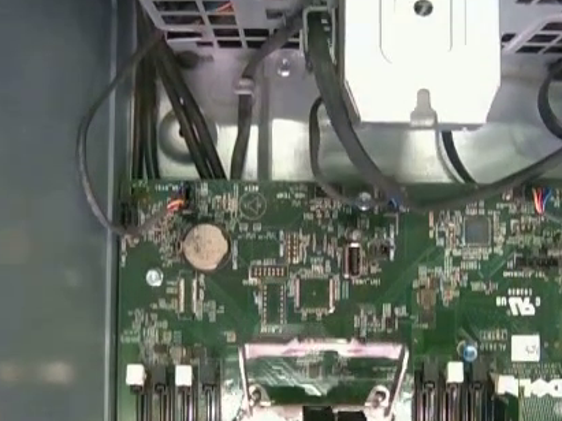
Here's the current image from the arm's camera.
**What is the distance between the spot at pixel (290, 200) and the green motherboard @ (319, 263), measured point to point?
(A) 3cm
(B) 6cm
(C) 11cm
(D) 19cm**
(A)

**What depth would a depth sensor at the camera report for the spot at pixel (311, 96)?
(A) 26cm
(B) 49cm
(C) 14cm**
(A)

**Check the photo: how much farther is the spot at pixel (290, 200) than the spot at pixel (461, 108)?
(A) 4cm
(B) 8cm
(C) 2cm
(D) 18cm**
(B)

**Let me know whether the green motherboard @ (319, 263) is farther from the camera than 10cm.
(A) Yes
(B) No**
(A)

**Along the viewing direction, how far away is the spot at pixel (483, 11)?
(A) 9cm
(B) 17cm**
(B)

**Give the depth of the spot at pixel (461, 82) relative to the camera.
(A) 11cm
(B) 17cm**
(B)

